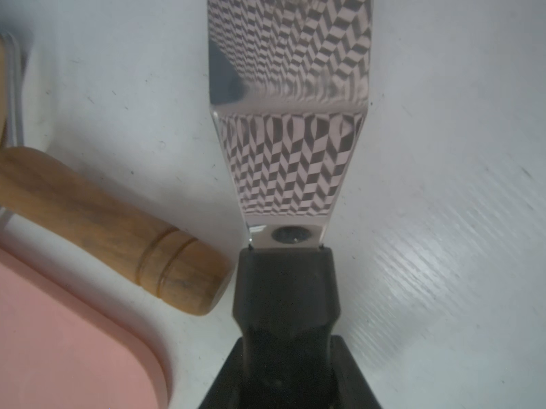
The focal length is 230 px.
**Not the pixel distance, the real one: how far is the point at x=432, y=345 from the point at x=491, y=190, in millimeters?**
I get 63 mm.

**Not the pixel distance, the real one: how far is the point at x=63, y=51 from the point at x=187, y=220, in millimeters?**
I get 99 mm.

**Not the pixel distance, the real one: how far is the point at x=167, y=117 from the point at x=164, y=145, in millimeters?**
I get 12 mm.

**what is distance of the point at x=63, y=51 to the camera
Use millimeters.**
Maybe 114 mm.

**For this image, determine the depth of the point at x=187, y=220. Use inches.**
The point at x=187, y=220 sits about 4.3 in away.

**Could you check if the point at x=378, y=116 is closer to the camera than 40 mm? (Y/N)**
N

